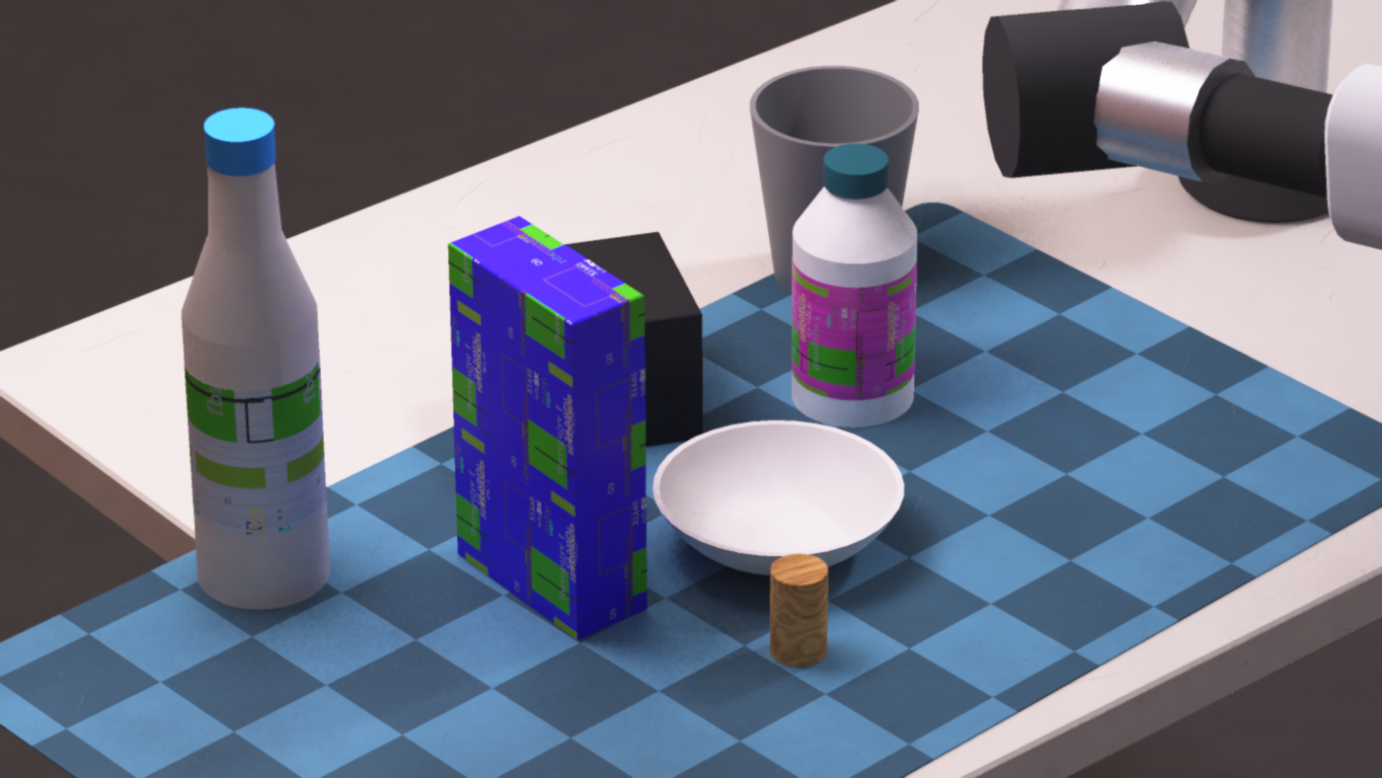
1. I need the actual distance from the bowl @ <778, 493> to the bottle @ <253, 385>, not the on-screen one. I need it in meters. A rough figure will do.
0.3 metres
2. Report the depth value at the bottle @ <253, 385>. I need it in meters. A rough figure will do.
2.3 metres
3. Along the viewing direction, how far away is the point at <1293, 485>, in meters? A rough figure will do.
2.4 metres
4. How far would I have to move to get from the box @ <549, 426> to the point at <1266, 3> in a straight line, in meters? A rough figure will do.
0.5 metres
